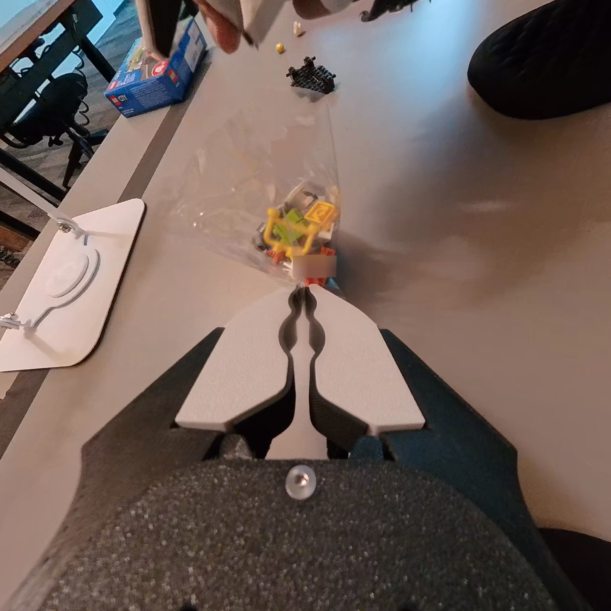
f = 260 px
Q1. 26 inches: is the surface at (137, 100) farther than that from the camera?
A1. no

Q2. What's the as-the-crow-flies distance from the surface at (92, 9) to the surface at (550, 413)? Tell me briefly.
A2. The distance is about 95.2 inches.

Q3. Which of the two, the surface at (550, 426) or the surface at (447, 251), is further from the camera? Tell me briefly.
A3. My answer is the surface at (447, 251).

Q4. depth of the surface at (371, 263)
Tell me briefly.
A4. The depth is 8.1 inches.

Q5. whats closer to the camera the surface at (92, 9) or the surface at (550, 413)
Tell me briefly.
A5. The surface at (550, 413) is nearer the lens.

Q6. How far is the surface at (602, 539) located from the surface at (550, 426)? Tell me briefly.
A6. Somewhere around 1.8 inches.

